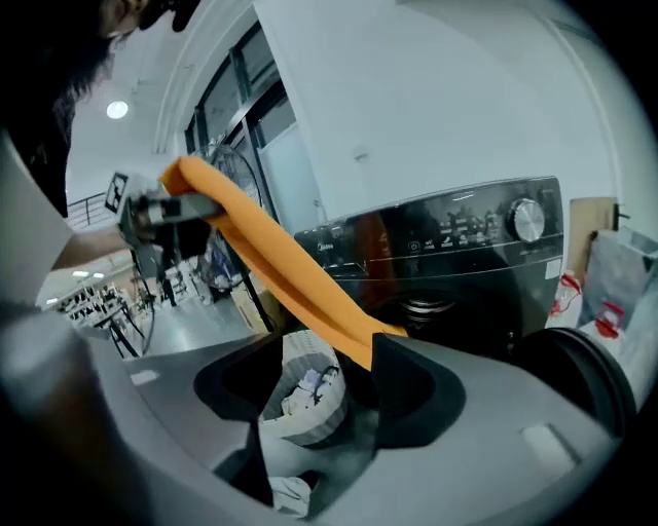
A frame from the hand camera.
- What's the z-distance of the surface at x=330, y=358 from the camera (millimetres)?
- About 645 millimetres.
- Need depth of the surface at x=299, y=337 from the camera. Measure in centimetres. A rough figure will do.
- About 69 centimetres.
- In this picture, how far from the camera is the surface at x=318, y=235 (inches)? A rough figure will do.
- About 14 inches.
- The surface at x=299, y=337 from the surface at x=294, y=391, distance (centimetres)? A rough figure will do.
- About 28 centimetres.
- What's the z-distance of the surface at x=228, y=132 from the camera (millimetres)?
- About 1679 millimetres.
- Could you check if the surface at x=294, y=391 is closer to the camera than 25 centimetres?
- No.
